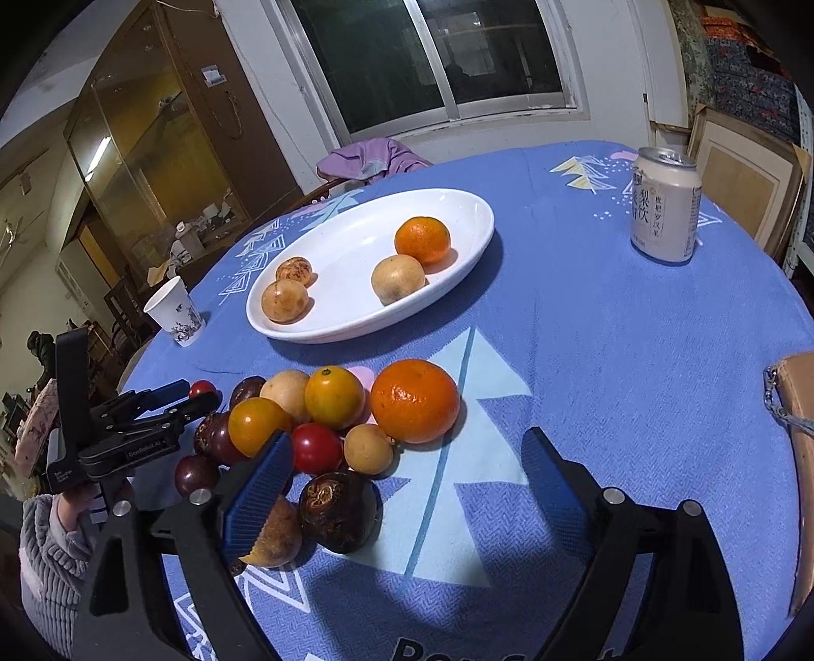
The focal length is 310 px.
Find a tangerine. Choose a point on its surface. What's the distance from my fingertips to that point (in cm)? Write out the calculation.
Where the fingertips would meet: at (412, 433), depth ≈ 12.9 cm
Tangerine: at (413, 398), depth ≈ 14.7 cm
Forward = object depth - fingertip depth = 14.7 - 12.9 = 1.8 cm
Right of the fingertips ≈ 0.1 cm
Down from the fingertips ≈ -1.2 cm
Straight-line distance = √(forward² + right² + down²) = √(1.8² + 0.1² + (-1.2)²) = 2.2 cm
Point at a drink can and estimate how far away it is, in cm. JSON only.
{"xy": [654, 210], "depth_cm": 17.1}
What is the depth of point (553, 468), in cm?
8.6
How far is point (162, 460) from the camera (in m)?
0.22
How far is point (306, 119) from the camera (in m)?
1.10
